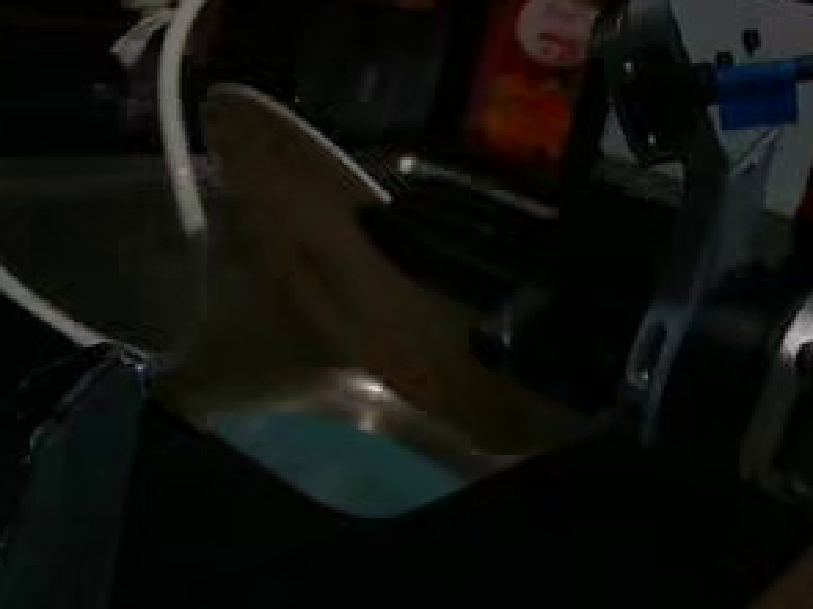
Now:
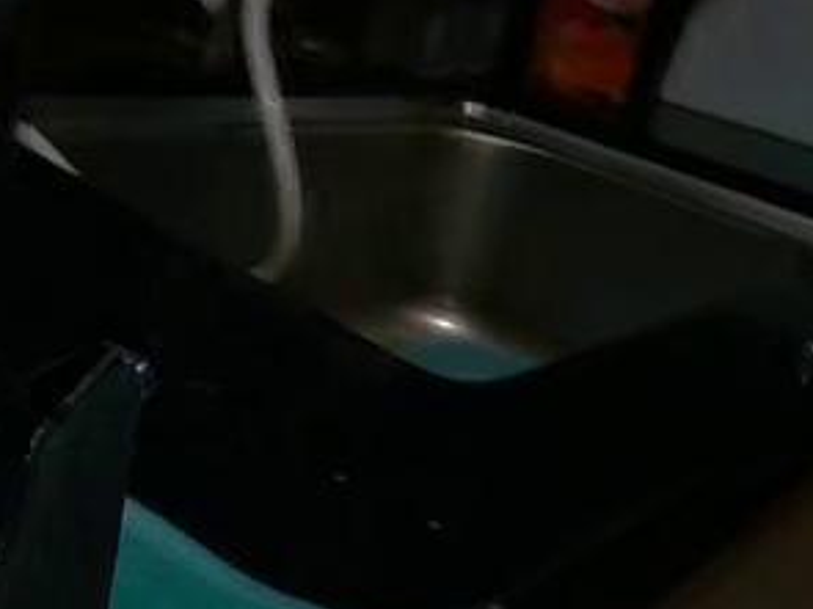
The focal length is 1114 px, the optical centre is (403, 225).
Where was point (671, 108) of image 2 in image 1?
[610, 166]
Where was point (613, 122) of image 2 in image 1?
[549, 179]
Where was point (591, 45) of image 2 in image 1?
[529, 99]
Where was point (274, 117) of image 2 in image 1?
[184, 182]
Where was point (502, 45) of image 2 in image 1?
[437, 97]
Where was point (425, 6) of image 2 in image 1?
[357, 58]
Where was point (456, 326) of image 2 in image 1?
[385, 391]
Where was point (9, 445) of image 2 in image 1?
on the gripper
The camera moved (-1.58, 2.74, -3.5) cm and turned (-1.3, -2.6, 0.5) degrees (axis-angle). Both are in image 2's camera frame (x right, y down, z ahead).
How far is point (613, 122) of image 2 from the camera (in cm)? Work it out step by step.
In image 1: (549, 179)
Lens distortion: small
Corrected for the turn = (549, 179) rotated by (1.3, 2.6, -0.5) degrees = (600, 152)
Shift in y = 152 - 122 = 30 px
Pixels from centre = 152 - 225 = -73 px
Depth = (focal length · move down - pixels from centre · move ahead) / shift = (1114 · 2.74 - (-73) · (-3.5)) / 30 = (3052.36 - 255.5) / 30 = 2796.86 / 30 = 93.2 cm
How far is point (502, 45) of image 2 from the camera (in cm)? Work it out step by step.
In image 1: (437, 97)
Lens distortion: small
Corrected for the turn = (437, 97) rotated by (1.3, 2.6, -0.5) degrees = (487, 70)
Shift in y = 70 - 45 = 25 px
Pixels from centre = 70 - 225 = -155 px
Depth = (focal length · move down - pixels from centre · move ahead) / shift = (1114 · 2.74 - (-155) · (-3.5)) / 25 = (3052.36 - 542.5) / 25 = 2509.86 / 25 = 100.4 cm
